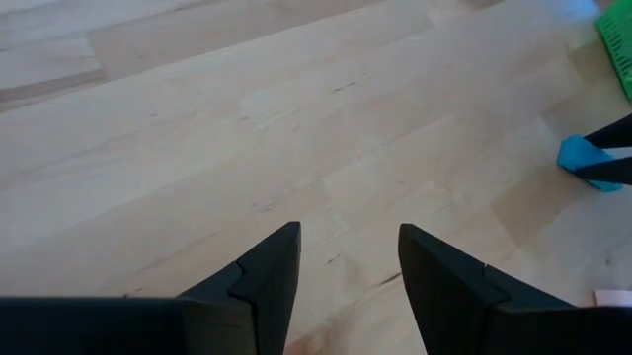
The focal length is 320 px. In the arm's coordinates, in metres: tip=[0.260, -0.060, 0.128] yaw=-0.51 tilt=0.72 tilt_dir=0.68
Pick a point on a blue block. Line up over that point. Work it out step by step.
Blue block: at (580, 154)
Going straight down, the gripper lands at: (275, 262)
Gap right in the image ≈ 0.308 m
Gap up in the image ≈ 0.111 m
Image right, in the arm's axes = (cos(yaw), sin(yaw)) = (cos(-0.51), sin(-0.51)) = (0.873, -0.488)
Image up, in the arm's axes = (-sin(yaw), cos(yaw)) = (0.488, 0.873)
Move = gap right × image right + gap up × image up = 0.308 × (0.873, -0.488) + 0.111 × (0.488, 0.873) = (0.323, -0.053) m
Target = tip + move = (0.260, -0.060) + (0.323, -0.053) = (0.583, -0.113) m
Length of the move = √(0.323² + (-0.053)²) = 0.327 m
Already lined up (within 0.02 m)? 0.327 ≥ 0.02, so no
